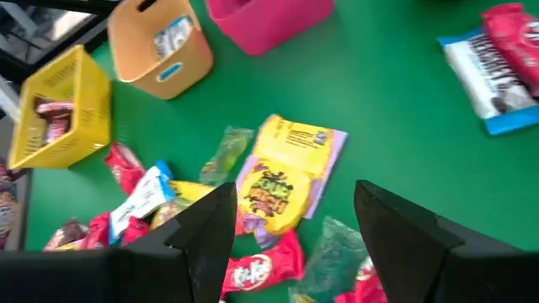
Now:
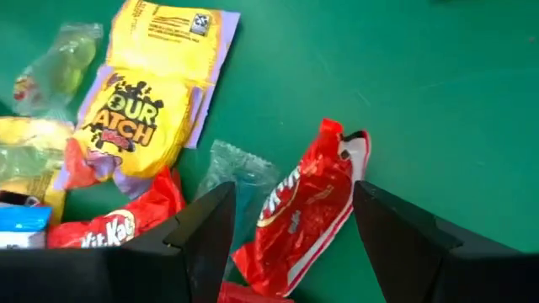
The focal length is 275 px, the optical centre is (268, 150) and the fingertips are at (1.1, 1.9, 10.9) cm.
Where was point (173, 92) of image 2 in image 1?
[300, 180]
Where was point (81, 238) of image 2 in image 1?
[234, 269]
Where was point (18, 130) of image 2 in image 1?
[200, 192]
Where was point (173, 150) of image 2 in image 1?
[296, 218]
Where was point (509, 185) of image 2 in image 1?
out of view
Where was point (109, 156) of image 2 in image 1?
[259, 218]
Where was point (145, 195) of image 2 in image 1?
[277, 247]
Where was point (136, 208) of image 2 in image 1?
[271, 254]
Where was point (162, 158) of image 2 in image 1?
[289, 223]
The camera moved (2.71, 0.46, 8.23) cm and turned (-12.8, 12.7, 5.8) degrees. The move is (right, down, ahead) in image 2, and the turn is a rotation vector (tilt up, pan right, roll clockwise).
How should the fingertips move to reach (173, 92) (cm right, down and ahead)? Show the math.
Match in image 1: (300, 180)
Lens distortion: small
With the camera's turn undone = (300, 180) rotated by (12.8, -12.7, -5.8) degrees = (238, 118)
Disparity in x = 238 - 173 = 65 px
Pixels from centre = 238 - 268 = -30 px
Depth = (focal length * move right - pixels from centre * move ahead) / disparity = (275 * 2.71 - (-30) * 8.23) / 65 = (745.25 - (-246.9)) / 65 = 992.15 / 65 = 15.3 cm
Right of the camera = (x - centre x) * depth / focal length = (173 - 268) * 15.3 / 275 = -5.3 cm
Down from the camera = (y - centre y) * depth / focal length = (92 - 150) * 15.3 / 275 = -3.2 cm
From the fingertips = (right, down, depth) - fingertips = (-5.3, -3.2, 15.3) - (1.1, 1.9, 10.9) = (-6.4, -5.1, 4.4) cm
If I closed now, would that point be between the fingertips? no
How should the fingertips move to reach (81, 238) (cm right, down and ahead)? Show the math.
Match in image 1: (234, 269)
Lens distortion: small
With the camera's turn undone = (234, 269) rotated by (12.8, -12.7, -5.8) degrees = (183, 211)
Disparity in x = 183 - 81 = 102 px
Pixels from centre = 183 - 268 = -85 px
Depth = (focal length * move right - pixels from centre * move ahead) / disparity = (275 * 2.71 - (-85) * 8.23) / 102 = (745.25 - (-699.55)) / 102 = 1444.8 / 102 = 14.2 cm
Right of the camera = (x - centre x) * depth / focal length = (81 - 268) * 14.2 / 275 = -9.7 cm
Down from the camera = (y - centre y) * depth / focal length = (238 - 150) * 14.2 / 275 = 4.5 cm
From the fingertips = (right, down, depth) - fingertips = (-9.7, 4.5, 14.2) - (1.1, 1.9, 10.9) = (-10.8, 2.6, 3.3) cm
If I closed now, would that point be between the fingertips? no
